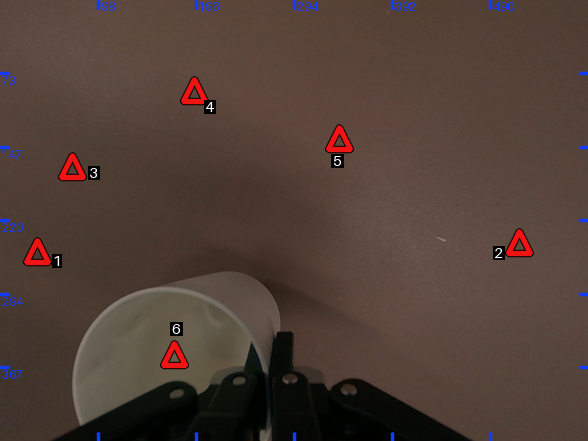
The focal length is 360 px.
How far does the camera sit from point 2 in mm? The depth is 218 millimetres.
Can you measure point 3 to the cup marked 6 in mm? That's roughly 141 millimetres.
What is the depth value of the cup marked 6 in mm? Approximately 186 millimetres.
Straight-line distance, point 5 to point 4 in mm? My estimate is 96 millimetres.
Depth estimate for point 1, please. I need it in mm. That's 235 millimetres.
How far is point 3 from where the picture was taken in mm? 231 millimetres from the camera.
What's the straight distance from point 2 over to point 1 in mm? approx 311 millimetres
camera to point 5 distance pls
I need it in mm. Maybe 220 millimetres.
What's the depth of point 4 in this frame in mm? About 224 millimetres from the camera.
